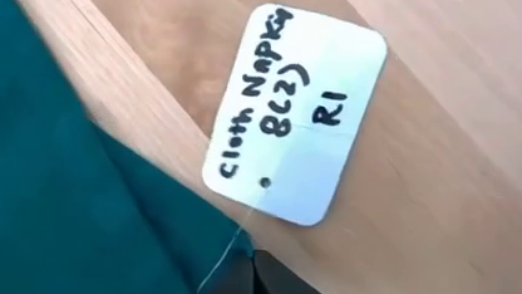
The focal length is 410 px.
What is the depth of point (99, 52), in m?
0.116
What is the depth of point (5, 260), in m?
0.128
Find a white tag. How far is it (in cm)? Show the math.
Pixel: (297, 112)
Edges: (260, 210), (325, 15)
Apparent span = √((325 − 260)² + (210 − 15)²) = 206 px
Physical span ≈ 5.1 cm
Distance from the camera = focal length × physical span / apparent span = 410 × 5.1 / 206 = 10.2 cm
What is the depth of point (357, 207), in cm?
10.3
